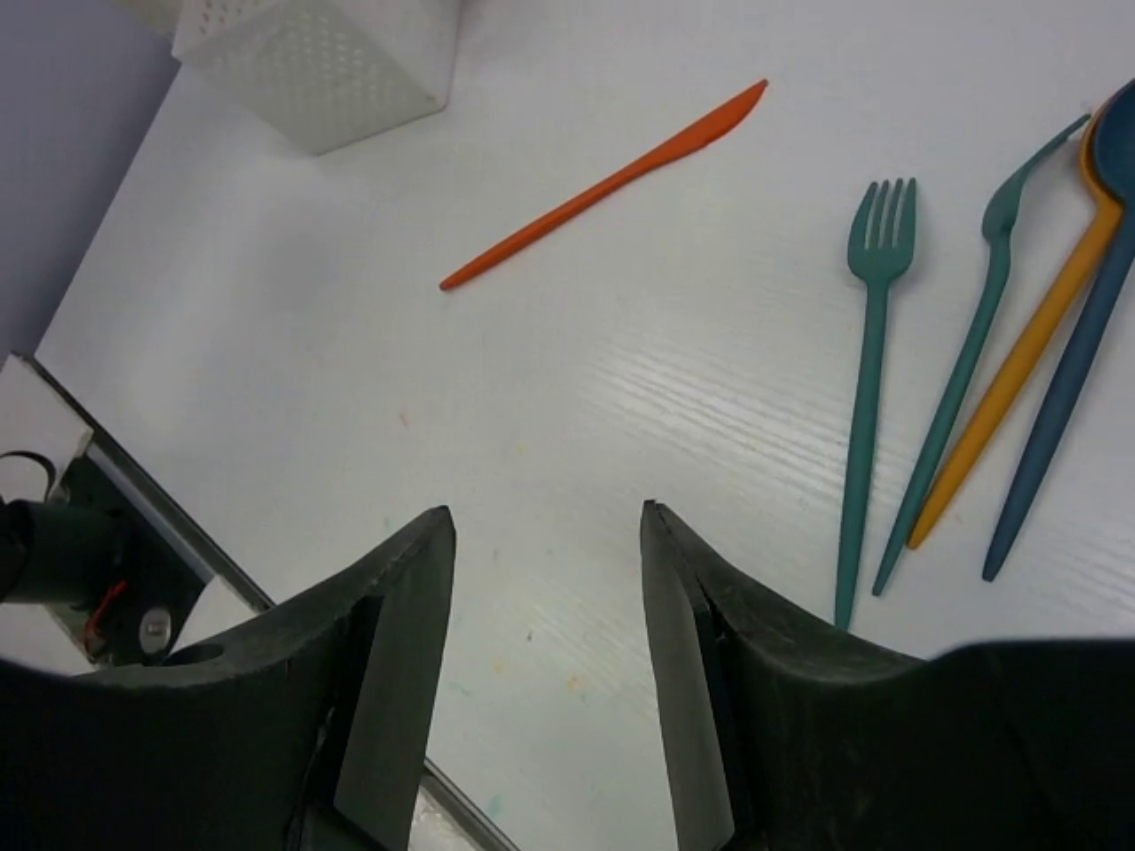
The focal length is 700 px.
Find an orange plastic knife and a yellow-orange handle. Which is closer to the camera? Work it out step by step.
Orange plastic knife: at (603, 183), depth ≈ 34.1 cm
Yellow-orange handle: at (1020, 380), depth ≈ 23.2 cm
Depths: 23.2 < 34.1
Closer to the camera: yellow-orange handle
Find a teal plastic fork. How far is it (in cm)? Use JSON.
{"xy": [869, 392], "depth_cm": 25.5}
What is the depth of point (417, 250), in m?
0.40
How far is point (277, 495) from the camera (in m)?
0.41
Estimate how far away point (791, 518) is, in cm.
26.3
